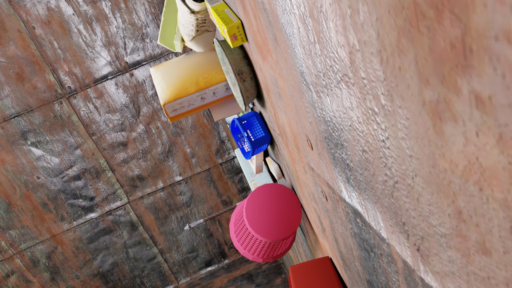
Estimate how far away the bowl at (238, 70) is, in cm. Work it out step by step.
Endpoints: (216, 38), (246, 110)
Physical span ≈ 15.7 cm
Span in the image = √((246 - 216)² + (110 - 38)²) = 78 px
Focal length ≈ 370 px
Distance from the camera = focal length × physical span / span in the image = 370 × 15.7 / 78 = 74.5 cm
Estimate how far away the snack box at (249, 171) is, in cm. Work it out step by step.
Endpoints: (236, 148), (254, 189)
Physical span ≈ 14.0 cm
Span in the image = √((254 - 236)² + (189 - 148)²) = 45 px
Distance from the camera = focal length × physical span / span in the image = 370 × 14.0 / 45 = 115.1 cm
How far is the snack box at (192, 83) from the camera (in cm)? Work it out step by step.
Endpoints: (158, 96), (223, 70)
Physical span ≈ 16.6 cm
Span in the image = √((223 - 158)² + (96 - 70)²) = 70 px
Distance from the camera = focal length × physical span / span in the image = 370 × 16.6 / 70 = 87.7 cm
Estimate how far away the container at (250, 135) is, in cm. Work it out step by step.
Endpoints: (240, 115), (261, 152)
Physical span ≈ 9.6 cm
Span in the image = √((261 - 240)² + (152 - 115)²) = 43 px
Distance from the camera = focal length × physical span / span in the image = 370 × 9.6 / 43 = 82.6 cm
